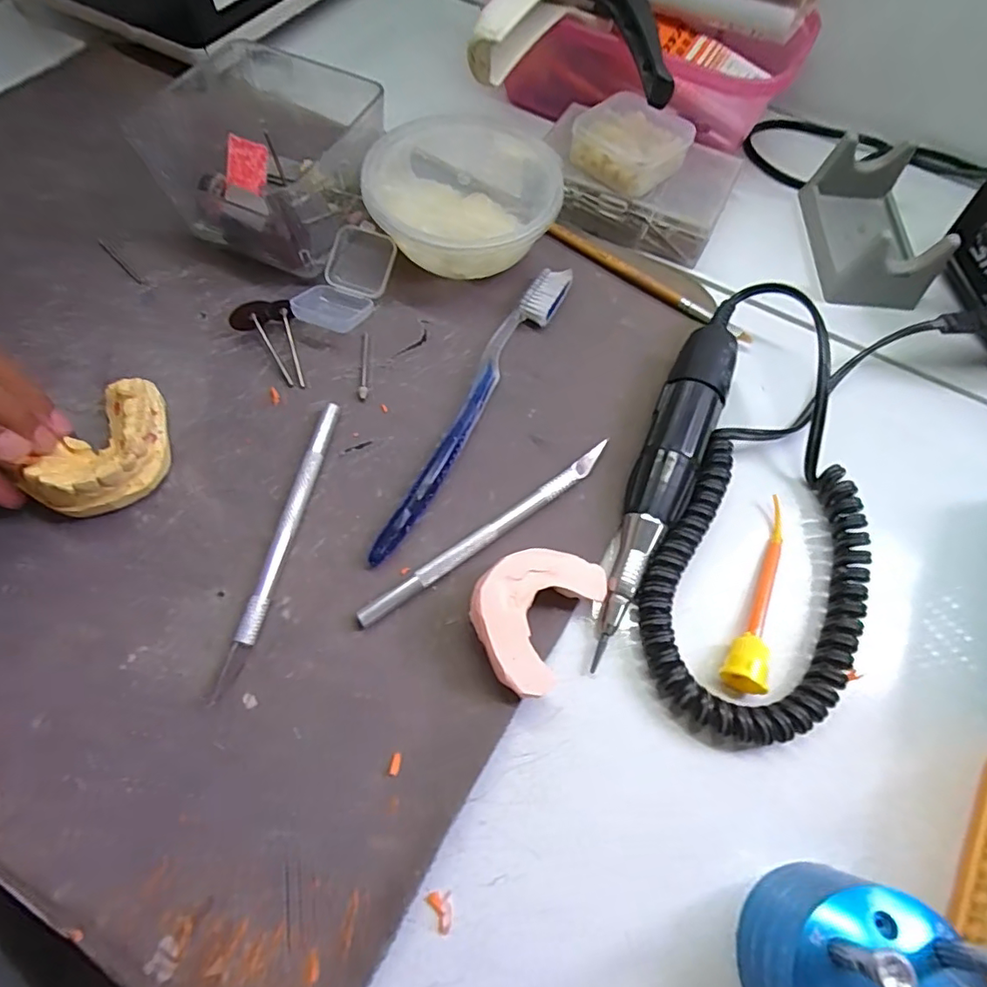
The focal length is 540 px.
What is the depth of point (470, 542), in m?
0.237
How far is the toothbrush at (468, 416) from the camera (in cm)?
26.9
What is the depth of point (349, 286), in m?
0.285
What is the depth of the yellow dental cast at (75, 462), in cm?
24.1
